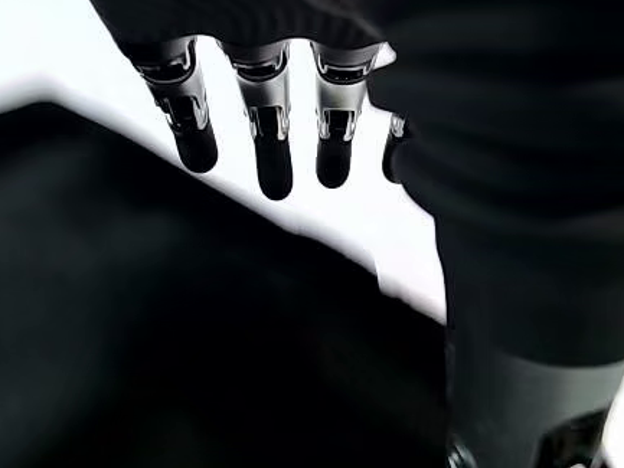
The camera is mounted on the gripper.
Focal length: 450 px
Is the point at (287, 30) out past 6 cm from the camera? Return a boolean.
True
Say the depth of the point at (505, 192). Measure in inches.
2.6
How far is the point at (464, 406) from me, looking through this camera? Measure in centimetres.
9.8
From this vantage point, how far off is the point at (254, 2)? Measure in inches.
3.3
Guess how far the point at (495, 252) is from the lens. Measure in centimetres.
7.1
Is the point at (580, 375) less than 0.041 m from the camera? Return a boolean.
False
